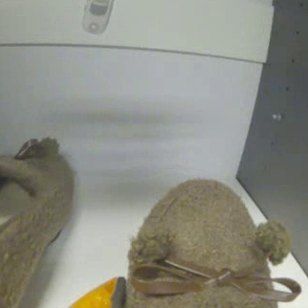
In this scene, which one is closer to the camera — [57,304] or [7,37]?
[57,304]

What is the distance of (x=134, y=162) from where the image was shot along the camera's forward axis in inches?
13.51

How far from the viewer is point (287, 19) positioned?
24.3 centimetres

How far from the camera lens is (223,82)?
0.307 meters

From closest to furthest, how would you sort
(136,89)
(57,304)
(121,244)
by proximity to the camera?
(57,304) → (121,244) → (136,89)

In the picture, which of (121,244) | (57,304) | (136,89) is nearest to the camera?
(57,304)

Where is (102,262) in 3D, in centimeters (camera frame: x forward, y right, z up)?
(20.2, -3.5, -8.6)

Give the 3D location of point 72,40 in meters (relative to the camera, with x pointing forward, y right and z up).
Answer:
(0.272, -0.076, 0.123)

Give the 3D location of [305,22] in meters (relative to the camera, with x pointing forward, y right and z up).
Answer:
(0.216, 0.126, 0.124)

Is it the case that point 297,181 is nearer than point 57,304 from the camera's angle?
No

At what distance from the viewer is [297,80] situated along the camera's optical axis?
236 millimetres

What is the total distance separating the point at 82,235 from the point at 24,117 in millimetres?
163

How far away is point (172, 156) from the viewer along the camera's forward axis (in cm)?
34.2

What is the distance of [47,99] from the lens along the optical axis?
0.300 metres

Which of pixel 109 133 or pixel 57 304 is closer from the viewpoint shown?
pixel 57 304

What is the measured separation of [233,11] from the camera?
0.886 feet

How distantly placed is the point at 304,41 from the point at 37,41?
239 mm

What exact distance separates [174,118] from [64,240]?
0.586 ft

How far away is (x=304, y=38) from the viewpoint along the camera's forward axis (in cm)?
22.0

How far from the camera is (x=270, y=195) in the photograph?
276 millimetres

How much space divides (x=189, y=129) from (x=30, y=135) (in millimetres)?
171

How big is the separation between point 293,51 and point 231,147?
0.469 ft

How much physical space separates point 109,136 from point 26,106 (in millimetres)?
95
